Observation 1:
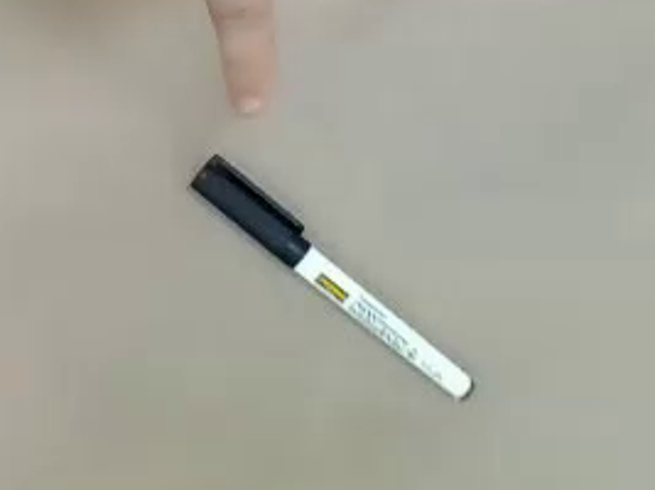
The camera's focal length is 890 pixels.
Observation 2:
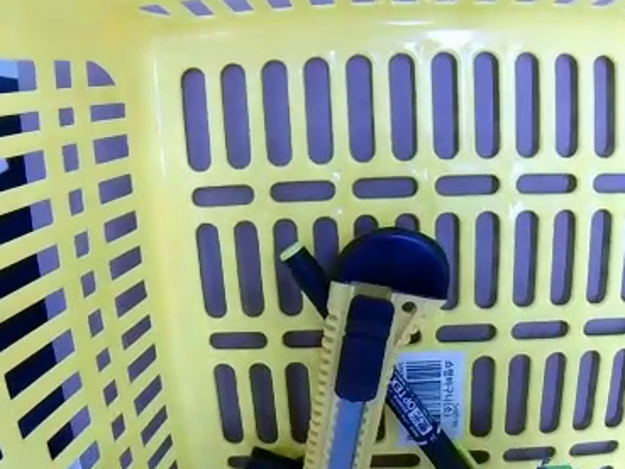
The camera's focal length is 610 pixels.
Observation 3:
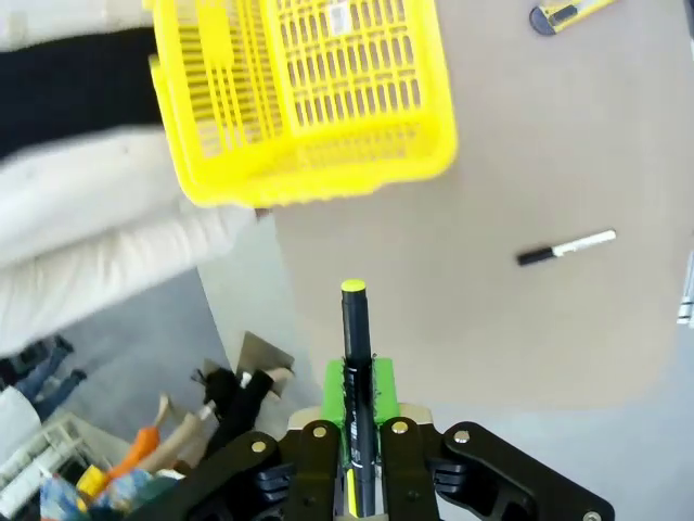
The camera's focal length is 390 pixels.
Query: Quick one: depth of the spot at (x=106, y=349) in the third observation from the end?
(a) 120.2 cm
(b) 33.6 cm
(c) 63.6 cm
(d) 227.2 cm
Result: b
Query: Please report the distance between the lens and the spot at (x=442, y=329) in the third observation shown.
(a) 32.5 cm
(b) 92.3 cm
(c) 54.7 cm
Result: c
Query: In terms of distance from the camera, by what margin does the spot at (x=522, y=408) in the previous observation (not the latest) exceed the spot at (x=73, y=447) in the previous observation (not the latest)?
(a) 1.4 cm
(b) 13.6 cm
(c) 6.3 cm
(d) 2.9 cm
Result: c
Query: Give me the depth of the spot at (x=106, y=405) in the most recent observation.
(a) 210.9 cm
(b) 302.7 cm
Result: b
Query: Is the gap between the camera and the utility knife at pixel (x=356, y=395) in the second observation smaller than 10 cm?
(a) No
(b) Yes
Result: a
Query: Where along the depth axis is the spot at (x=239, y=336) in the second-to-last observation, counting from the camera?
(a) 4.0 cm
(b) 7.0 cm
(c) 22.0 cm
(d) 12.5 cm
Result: c
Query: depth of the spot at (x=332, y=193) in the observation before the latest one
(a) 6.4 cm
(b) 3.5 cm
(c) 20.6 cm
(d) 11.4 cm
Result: c
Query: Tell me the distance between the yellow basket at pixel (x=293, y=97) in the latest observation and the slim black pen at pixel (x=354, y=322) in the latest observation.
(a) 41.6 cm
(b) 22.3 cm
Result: a
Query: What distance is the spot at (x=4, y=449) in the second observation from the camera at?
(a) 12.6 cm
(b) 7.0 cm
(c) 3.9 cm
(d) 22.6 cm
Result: a
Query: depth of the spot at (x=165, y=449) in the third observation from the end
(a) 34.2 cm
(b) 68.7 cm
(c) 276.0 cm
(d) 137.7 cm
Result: a
